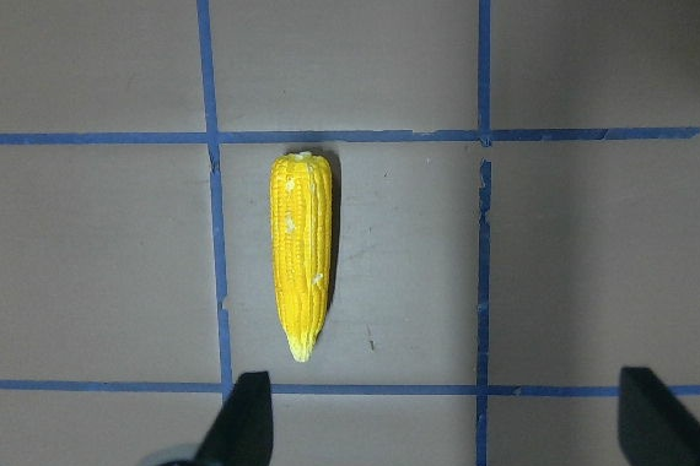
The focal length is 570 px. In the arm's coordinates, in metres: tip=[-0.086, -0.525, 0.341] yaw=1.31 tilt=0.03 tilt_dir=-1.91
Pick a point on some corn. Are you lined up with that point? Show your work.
Corn: pixel (301, 185)
Going straight down, the gripper lands at: (423, 199)
Error right in the picture ≈ -0.100 m
Error up in the picture ≈ 0.020 m
Picture right, in the arm's axes = (cos(yaw), sin(yaw)) = (cos(1.31), sin(1.31)) = (0.258, 0.966)
Picture up, in the arm's axes = (-sin(yaw), cos(yaw)) = (-0.966, 0.258)
Move = error right * picture right + error up * picture up = -0.100 * (0.258, 0.966) + 0.020 * (-0.966, 0.258) = (-0.045, -0.091) m
Target = tip + move = (-0.086, -0.525) + (-0.045, -0.091) = (-0.131, -0.616) m
Length of the move = sqrt((-0.045)^2 + (-0.091)^2) = 0.102 m
Lined up (within 0.02 m)? 0.102 >= 0.02, so no
